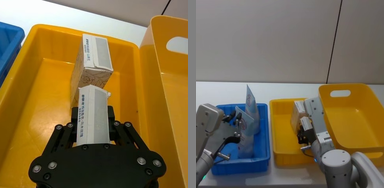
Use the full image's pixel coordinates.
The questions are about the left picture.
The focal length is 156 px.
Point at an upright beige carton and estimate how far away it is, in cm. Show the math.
Pixel: (92, 111)
Endpoints: (77, 115), (107, 115)
Span in the image = 107 - 77 = 30 px
Physical span ≈ 2.9 cm
Distance from the camera = focal length · physical span / span in the image = 156 · 2.9 / 30 = 15.1 cm
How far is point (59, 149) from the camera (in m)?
0.13
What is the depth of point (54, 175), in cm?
9.7
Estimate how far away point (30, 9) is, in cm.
38.2
